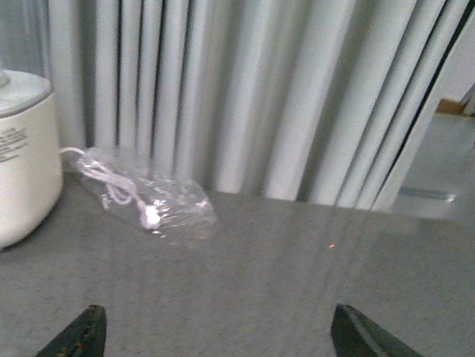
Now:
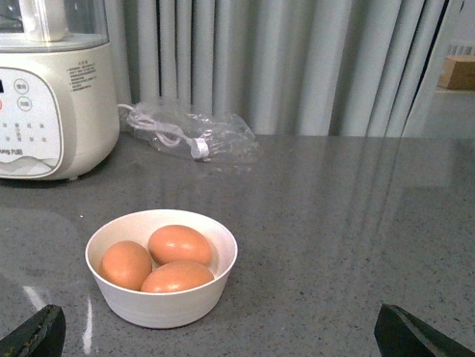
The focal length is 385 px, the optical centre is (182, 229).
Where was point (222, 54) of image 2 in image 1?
[187, 106]
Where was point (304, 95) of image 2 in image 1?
[275, 156]
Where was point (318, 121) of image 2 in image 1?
[287, 183]
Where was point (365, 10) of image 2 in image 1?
[347, 77]
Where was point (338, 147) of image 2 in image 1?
[303, 217]
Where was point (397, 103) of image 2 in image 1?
[371, 176]
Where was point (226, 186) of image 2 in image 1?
[172, 276]
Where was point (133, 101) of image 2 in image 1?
[87, 143]
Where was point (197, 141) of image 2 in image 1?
[148, 210]
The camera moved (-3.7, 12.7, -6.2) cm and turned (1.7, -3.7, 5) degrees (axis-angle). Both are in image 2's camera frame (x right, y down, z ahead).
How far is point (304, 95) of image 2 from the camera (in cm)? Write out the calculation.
Same point in image 1: (275, 156)
Lens distortion: small
With the camera's turn undone = (275, 156) rotated by (-1.7, 3.7, -5) degrees = (295, 158)
Parallax in y = 158 - 95 = 63 px
Pixels from centre = 158 - 229 = -71 px
Depth = (focal length * move down - pixels from centre * move ahead) / parallax = (385 * 12.7 - (-71) * (-6.2)) / 63 = (4889.5 - 440.2) / 63 = 4449.3 / 63 = 70.6 cm
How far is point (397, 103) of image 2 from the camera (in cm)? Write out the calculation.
Same point in image 1: (371, 176)
Lens distortion: small
With the camera's turn undone = (371, 176) rotated by (-1.7, 3.7, -5) degrees = (397, 168)
Parallax in y = 168 - 103 = 65 px
Pixels from centre = 168 - 229 = -61 px
Depth = (focal length * move down - pixels from centre * move ahead) / parallax = (385 * 12.7 - (-61) * (-6.2)) / 65 = (4889.5 - 378.2) / 65 = 4511.3 / 65 = 69.4 cm
